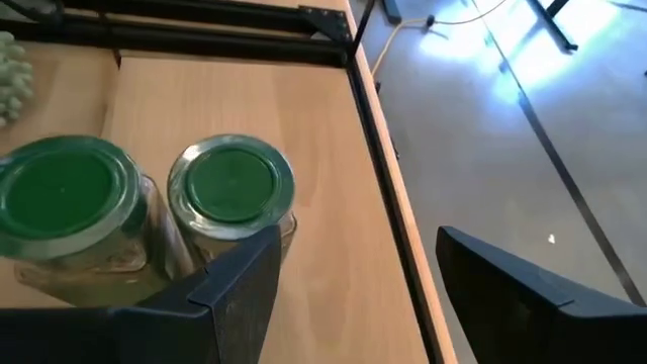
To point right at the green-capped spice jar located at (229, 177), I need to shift 4.6 cm to the left and 1.6 cm up.
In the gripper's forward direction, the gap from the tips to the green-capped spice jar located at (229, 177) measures 1.5 cm.
